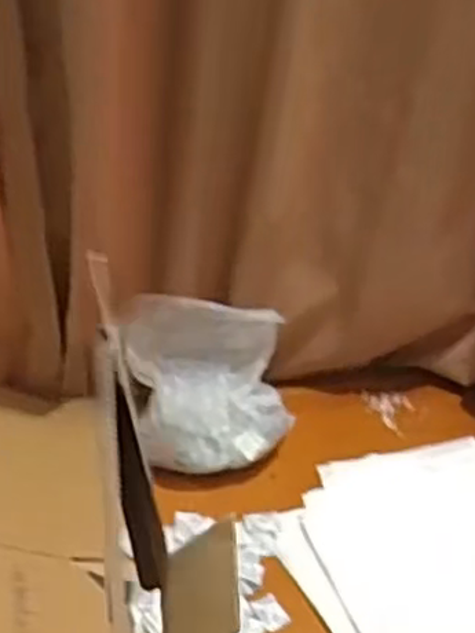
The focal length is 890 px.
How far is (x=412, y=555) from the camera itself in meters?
0.96

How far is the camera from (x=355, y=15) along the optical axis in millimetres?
923

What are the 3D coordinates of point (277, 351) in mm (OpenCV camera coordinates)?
(51, 49, 1169)

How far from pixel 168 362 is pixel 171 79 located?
0.33 metres

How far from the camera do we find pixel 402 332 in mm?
1176

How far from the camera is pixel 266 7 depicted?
86.4cm

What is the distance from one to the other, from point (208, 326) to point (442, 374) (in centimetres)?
35.9

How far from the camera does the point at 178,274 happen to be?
41.66 inches

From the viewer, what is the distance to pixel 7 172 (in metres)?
0.91

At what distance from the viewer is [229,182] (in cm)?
99.4

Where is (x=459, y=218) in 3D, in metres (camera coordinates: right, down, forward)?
(0.248, -0.105, 1.057)

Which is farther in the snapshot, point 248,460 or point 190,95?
point 248,460

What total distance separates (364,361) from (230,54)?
0.48 meters

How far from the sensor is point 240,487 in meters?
1.05

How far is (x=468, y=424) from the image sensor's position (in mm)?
1175

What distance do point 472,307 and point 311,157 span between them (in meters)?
0.29

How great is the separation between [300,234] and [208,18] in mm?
287

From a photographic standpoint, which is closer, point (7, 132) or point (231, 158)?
point (7, 132)

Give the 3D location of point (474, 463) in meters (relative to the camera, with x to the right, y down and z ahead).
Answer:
(0.290, 0.182, 1.094)

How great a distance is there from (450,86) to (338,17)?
13.5 centimetres
